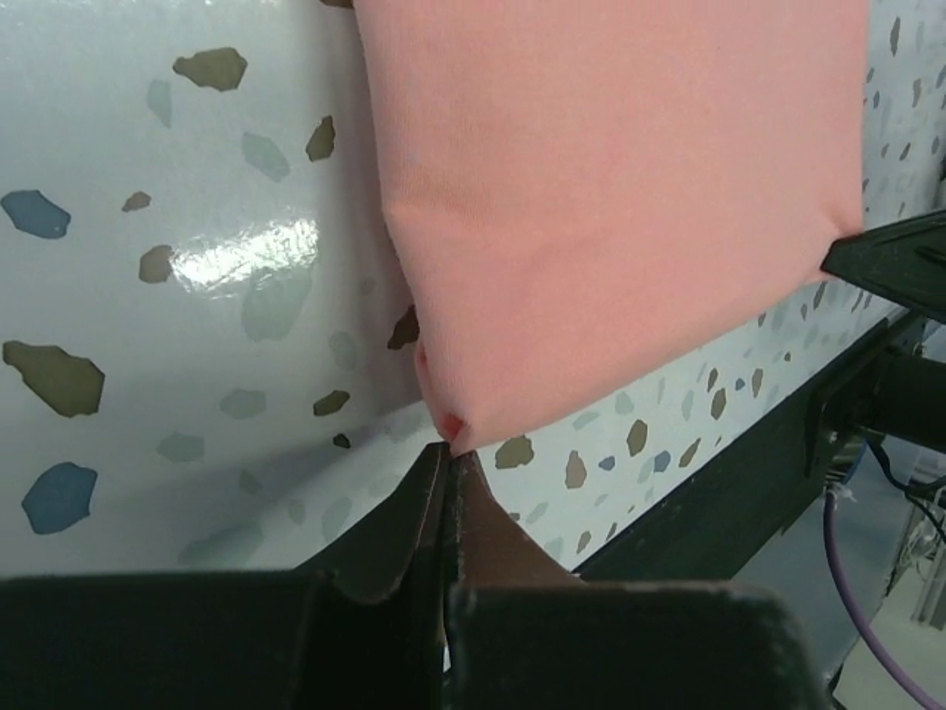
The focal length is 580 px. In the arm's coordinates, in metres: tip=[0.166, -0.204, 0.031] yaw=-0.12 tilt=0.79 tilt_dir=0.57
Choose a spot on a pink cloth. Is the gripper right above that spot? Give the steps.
Pink cloth: at (615, 176)
Going straight down, the gripper lands at: (399, 419)
Gap right in the picture ≈ 0.061 m
Gap up in the picture ≈ 0.067 m
Picture right, in the arm's axes = (cos(yaw), sin(yaw)) = (cos(-0.12), sin(-0.12)) = (0.993, -0.120)
Picture up, in the arm's axes = (-sin(yaw), cos(yaw)) = (0.120, 0.993)
Move = gap right × picture right + gap up × picture up = 0.061 × (0.993, -0.120) + 0.067 × (0.120, 0.993) = (0.069, 0.059) m
Goal = tip + move = (0.166, -0.204) + (0.069, 0.059) = (0.235, -0.145) m
Distance to move = √(0.069² + 0.059²) = 0.091 m
Lined up (within 0.02 m)? 0.091 ≥ 0.02, so no
